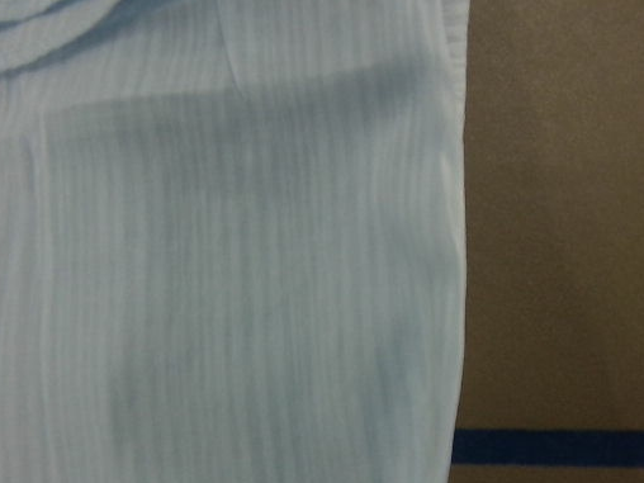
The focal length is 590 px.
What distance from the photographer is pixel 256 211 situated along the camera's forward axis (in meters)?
0.183

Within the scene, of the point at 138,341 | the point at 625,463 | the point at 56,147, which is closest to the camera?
the point at 625,463

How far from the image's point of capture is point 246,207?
18.4 centimetres

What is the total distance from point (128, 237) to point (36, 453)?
0.071m

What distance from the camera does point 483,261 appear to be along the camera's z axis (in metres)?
0.170

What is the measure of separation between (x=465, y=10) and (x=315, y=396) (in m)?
0.122

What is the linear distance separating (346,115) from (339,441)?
0.314 ft

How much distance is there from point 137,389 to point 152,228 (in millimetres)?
50

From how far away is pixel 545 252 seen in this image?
0.167 metres

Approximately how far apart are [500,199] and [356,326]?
57 millimetres

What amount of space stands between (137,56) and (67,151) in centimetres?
3.9

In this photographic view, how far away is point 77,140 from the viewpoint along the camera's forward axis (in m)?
0.201

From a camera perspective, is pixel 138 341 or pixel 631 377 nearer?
pixel 631 377

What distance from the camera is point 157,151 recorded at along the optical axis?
7.64 inches

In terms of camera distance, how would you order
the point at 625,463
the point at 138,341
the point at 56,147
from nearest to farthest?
the point at 625,463 → the point at 138,341 → the point at 56,147

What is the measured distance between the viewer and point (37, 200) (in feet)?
0.654

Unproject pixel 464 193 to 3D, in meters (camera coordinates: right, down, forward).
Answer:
(0.043, -0.015, 0.175)

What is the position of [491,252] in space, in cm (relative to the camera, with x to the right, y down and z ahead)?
(5.0, 0.3, 17.0)

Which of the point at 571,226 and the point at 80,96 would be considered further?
the point at 80,96

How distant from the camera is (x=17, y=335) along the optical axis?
0.191m

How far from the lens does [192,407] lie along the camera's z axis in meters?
0.176

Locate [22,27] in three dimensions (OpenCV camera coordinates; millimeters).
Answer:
(-105, -75, 213)
